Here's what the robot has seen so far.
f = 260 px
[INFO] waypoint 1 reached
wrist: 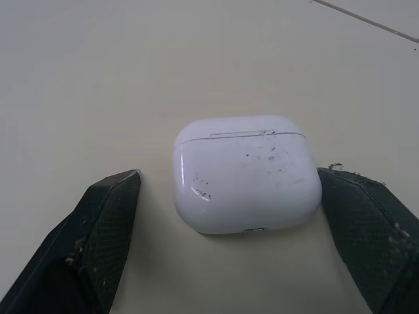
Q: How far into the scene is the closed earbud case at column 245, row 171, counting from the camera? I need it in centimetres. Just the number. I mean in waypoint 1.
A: 8.1
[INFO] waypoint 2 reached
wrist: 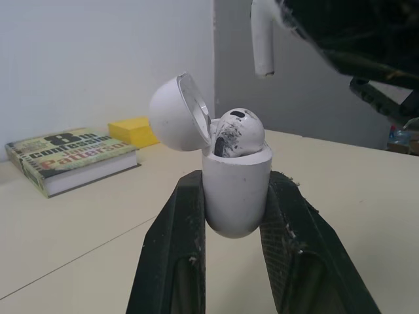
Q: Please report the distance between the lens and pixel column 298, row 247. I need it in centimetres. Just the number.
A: 6.0
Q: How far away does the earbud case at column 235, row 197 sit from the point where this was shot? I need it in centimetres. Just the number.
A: 7.2
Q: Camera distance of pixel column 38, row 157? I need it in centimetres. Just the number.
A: 44.6
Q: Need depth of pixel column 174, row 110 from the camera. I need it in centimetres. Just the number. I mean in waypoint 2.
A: 6.6
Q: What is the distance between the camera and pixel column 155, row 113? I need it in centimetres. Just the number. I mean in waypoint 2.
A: 6.8
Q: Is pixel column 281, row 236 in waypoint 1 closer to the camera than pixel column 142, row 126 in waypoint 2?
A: Yes
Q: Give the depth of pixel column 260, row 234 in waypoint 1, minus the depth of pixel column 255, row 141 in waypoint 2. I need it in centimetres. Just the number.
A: 2.1
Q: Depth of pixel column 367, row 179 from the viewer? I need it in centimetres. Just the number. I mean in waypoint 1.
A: 7.4
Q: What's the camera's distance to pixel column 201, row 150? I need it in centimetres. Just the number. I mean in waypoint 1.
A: 8.6
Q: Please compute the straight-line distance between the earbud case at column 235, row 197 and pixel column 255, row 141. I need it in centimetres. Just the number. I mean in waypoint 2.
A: 1.7
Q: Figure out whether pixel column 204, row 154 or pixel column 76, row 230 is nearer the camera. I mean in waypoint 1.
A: pixel column 76, row 230
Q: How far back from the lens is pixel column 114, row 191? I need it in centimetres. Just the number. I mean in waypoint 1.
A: 7.4
